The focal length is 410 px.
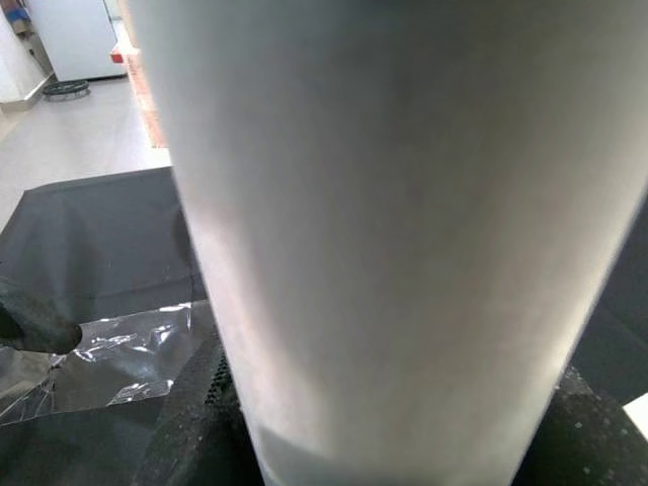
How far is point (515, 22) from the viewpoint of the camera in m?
0.033

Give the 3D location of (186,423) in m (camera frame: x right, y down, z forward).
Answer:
(-0.021, 0.029, 0.063)

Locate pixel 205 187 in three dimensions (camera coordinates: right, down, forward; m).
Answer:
(-0.014, -0.006, 0.046)

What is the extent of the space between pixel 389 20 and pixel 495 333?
0.037 meters

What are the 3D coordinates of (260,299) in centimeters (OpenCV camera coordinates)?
(-0.8, 0.8, 5.0)

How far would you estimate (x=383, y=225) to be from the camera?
42mm

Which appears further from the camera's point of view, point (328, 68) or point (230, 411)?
point (230, 411)

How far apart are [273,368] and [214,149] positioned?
3.0cm

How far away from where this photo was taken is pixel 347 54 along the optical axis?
3.5 cm

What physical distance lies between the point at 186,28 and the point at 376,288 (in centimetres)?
3.2

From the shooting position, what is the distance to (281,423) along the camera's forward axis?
0.061 metres

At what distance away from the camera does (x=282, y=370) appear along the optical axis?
2.16 inches

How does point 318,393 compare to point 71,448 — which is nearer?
point 318,393

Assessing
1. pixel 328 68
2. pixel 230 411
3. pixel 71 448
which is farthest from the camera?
pixel 71 448

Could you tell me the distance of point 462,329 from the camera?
4.9 centimetres

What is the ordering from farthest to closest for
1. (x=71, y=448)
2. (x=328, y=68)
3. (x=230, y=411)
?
1. (x=71, y=448)
2. (x=230, y=411)
3. (x=328, y=68)

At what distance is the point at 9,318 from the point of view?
0.154 meters

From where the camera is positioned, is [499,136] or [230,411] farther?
[230,411]

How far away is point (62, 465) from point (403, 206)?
24.9 cm

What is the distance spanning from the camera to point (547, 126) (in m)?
0.038

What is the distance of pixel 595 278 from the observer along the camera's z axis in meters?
0.051

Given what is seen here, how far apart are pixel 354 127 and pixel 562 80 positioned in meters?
0.019
